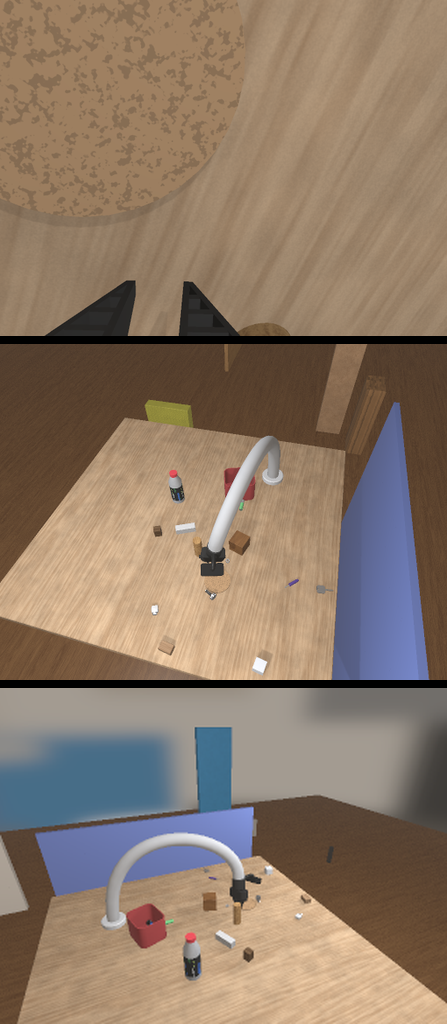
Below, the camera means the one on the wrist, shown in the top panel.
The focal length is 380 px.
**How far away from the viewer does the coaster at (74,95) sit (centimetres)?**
around 9.8 centimetres

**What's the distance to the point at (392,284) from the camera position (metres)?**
around 0.158 metres

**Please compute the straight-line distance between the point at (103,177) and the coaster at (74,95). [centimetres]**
around 2.5 centimetres

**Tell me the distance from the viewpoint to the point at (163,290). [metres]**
around 0.135 metres

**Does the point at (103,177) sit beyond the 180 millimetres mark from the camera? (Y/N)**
N

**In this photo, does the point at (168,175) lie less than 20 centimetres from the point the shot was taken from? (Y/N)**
Y

